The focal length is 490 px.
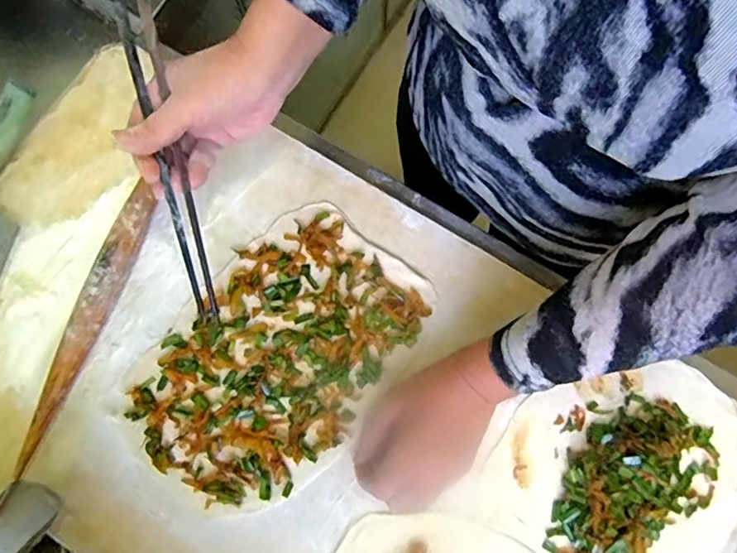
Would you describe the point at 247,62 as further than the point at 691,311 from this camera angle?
Yes

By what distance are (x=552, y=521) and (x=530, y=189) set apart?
26.7 cm

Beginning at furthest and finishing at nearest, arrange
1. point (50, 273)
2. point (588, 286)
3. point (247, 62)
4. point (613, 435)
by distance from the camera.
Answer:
1. point (50, 273)
2. point (613, 435)
3. point (247, 62)
4. point (588, 286)

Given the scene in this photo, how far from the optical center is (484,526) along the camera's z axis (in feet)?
1.330

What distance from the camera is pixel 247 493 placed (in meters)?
0.407

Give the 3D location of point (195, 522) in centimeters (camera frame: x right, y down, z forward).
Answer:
(-14.2, 20.2, 40.7)

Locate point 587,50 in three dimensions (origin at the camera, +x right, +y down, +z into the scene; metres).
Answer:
(0.097, -0.100, 0.218)

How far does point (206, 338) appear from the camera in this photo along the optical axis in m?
0.432

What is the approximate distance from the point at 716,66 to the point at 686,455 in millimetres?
338

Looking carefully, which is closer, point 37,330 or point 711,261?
point 711,261

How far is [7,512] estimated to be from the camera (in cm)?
37.7

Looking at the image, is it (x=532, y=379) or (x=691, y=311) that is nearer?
(x=691, y=311)

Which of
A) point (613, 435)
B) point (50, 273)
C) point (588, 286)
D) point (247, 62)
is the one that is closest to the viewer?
point (588, 286)

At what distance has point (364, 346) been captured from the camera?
0.426 m

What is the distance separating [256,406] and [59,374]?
0.539ft

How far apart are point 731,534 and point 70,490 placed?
21.24 inches

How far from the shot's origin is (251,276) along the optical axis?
0.436 m

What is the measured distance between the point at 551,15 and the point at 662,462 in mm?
343

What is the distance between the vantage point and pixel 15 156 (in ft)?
1.545

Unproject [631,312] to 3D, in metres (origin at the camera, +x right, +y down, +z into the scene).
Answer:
(0.153, 0.021, 0.287)

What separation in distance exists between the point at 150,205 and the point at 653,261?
1.296 ft

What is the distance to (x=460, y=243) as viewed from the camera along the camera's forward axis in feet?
1.465

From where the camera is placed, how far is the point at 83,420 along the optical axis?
0.425 m
